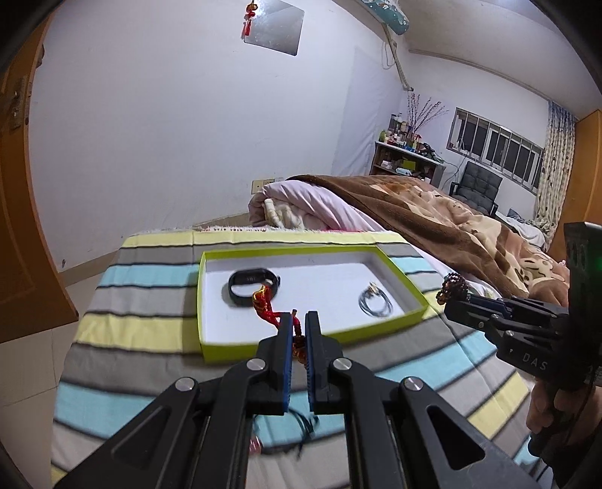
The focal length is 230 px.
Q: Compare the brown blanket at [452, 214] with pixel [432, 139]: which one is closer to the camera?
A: The brown blanket at [452, 214].
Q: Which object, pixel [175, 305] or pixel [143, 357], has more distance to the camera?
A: My answer is pixel [175, 305].
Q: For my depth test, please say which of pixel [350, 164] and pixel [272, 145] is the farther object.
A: Pixel [350, 164] sits farther back.
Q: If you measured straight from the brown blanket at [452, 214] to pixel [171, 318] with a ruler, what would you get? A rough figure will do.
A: About 1.21 metres apart.
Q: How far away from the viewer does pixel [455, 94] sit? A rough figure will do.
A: Pixel [455, 94] sits about 1.63 metres away.
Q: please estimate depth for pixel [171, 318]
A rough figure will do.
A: Close to 0.23 metres.
